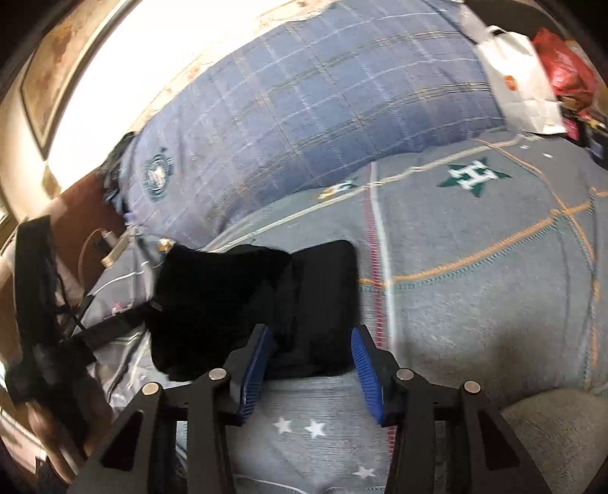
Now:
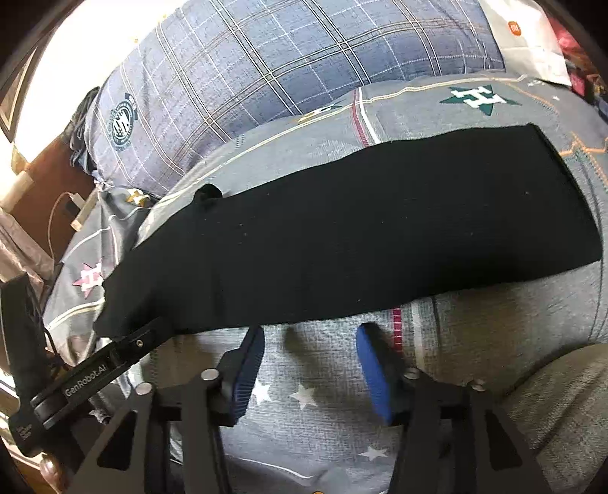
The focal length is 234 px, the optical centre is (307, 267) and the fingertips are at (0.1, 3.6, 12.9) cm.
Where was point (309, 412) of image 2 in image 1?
[318, 440]
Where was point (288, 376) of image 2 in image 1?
[304, 414]
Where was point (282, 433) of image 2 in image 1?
[295, 456]
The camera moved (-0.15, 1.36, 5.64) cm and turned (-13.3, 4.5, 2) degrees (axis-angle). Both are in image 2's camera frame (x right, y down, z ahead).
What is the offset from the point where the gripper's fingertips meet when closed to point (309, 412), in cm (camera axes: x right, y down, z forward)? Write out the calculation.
In image 1: (318, 440)
Lens distortion: too large to triangulate
Estimated depth ≈ 11.7 cm
Right of the camera ≈ 0.1 cm
Down from the camera ≈ 8.3 cm
Offset = (right, down, depth) − fingertips = (0.1, 8.3, 11.7) − (0.1, 3.6, 12.9) = (0.0, 4.7, -1.2) cm
If I closed now, would that point be between the fingertips? no
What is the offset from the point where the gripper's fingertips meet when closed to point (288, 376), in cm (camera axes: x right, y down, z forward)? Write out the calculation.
In image 1: (304, 414)
Lens distortion: too large to triangulate
Estimated depth ≈ 13.0 cm
Right of the camera ≈ -1.2 cm
Down from the camera ≈ 6.5 cm
Offset = (right, down, depth) − fingertips = (-1.2, 6.5, 13.0) − (0.1, 3.6, 12.9) = (-1.3, 2.9, 0.1) cm
If I closed now, would that point be between the fingertips? no
